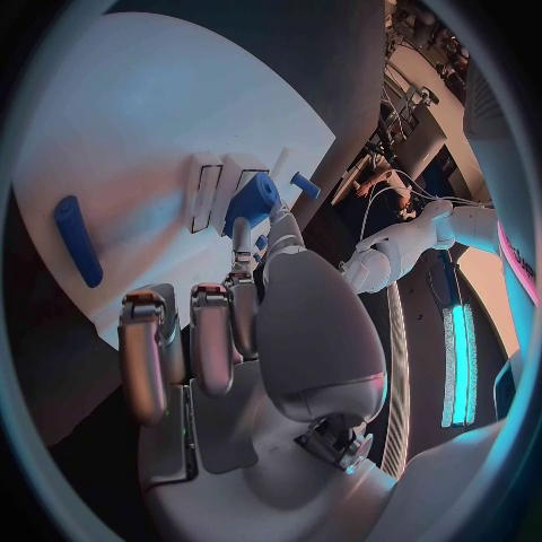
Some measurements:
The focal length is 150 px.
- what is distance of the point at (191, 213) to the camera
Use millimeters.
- Approximately 111 mm.
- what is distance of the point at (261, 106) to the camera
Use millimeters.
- Approximately 95 mm.
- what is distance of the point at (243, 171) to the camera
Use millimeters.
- Approximately 110 mm.
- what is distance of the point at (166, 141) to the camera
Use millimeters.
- Approximately 65 mm.
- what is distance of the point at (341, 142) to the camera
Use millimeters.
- Approximately 288 mm.
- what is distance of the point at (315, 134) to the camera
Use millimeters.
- Approximately 183 mm.
